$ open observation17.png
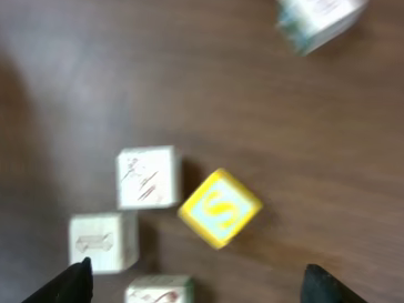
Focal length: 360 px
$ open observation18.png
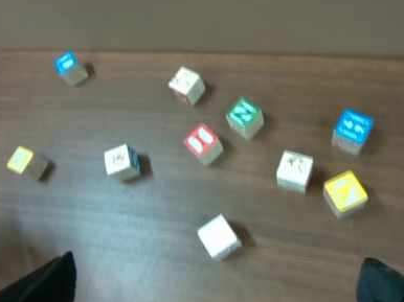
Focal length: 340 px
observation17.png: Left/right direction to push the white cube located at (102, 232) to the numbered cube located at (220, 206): right.
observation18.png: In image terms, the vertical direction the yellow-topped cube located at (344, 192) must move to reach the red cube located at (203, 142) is up.
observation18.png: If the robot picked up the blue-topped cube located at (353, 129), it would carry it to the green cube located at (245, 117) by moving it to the left in the frame.
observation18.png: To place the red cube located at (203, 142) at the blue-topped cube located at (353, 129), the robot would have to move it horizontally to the right in the image.
